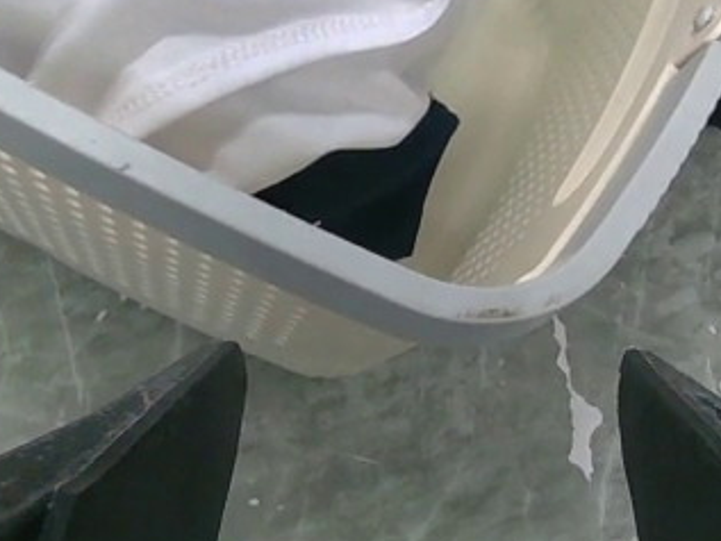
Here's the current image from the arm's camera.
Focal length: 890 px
Range to the spot at pixel column 12, row 92?
Approximately 0.191 m
depth of the spot at pixel column 101, row 257
Approximately 0.320 m
between the spot at pixel column 274, row 223 and the spot at pixel column 110, row 112 which is further from camera
The spot at pixel column 110, row 112
What distance separates the spot at pixel column 53, row 328 from the spot at pixel column 180, row 419?
Approximately 0.276 m
i need the depth for the spot at pixel column 180, row 419
Approximately 0.117 m
How far from the spot at pixel column 235, row 394 is the spot at pixel column 110, row 112?
Approximately 0.141 m
Could you check which is nearer to the camera, the spot at pixel column 53, row 328 or the spot at pixel column 235, row 394?
The spot at pixel column 235, row 394
